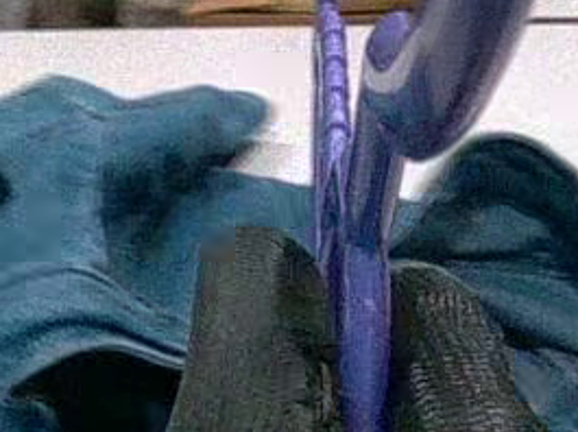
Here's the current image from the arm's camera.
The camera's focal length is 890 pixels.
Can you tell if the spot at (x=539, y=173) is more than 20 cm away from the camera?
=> yes
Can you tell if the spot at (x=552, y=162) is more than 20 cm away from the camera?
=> yes
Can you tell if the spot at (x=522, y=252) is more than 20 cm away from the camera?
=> yes
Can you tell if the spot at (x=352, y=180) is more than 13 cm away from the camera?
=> no
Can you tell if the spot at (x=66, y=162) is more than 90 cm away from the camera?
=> no
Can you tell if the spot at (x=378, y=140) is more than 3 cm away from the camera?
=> yes
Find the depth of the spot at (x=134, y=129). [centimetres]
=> 41.7 cm
